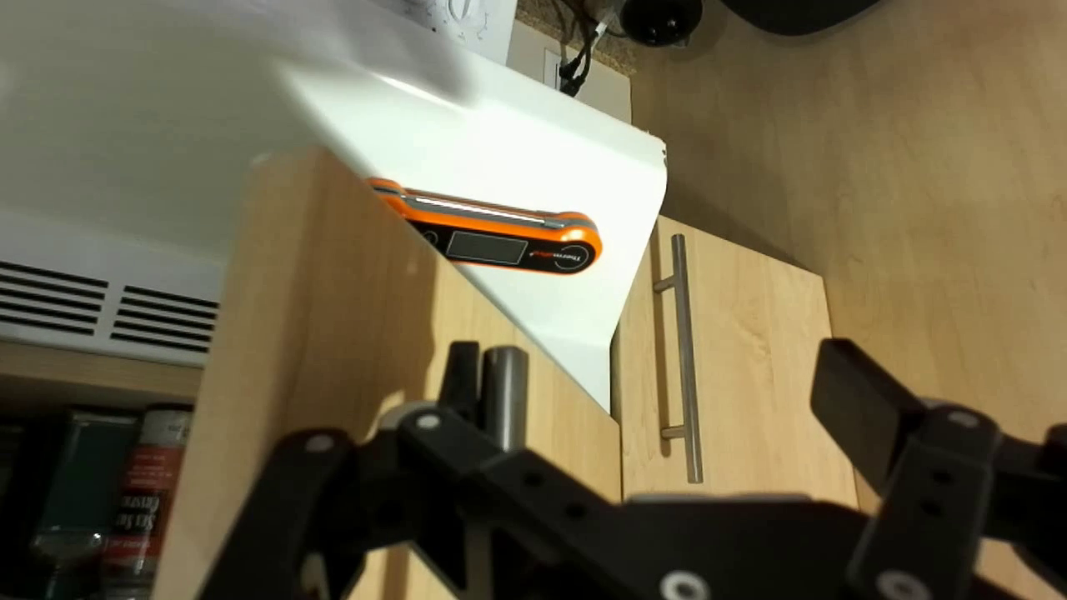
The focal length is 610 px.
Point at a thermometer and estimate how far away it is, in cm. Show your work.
Pixel: (500, 234)
Opposite edges: (477, 263), (487, 203)
Size in pixels = √((487 − 477)² + (263 − 203)²) = 61 px
Actual size ≈ 3.8 cm
Distance from the camera = focal length × actual size / size in pixels = 610 × 3.8 / 61 = 38.0 cm
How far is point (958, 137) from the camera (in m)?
0.61
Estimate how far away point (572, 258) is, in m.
0.38
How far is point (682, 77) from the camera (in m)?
1.01
